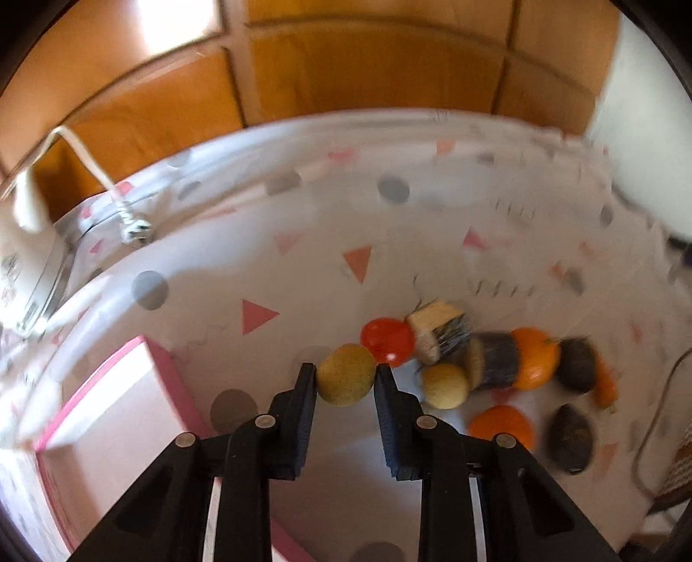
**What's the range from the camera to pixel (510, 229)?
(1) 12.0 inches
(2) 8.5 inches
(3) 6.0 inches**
2

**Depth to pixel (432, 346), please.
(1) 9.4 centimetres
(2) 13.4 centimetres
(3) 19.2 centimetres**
2

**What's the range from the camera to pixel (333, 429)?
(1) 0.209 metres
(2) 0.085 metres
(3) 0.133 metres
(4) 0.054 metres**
3

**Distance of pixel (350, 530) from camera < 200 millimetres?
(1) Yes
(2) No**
1

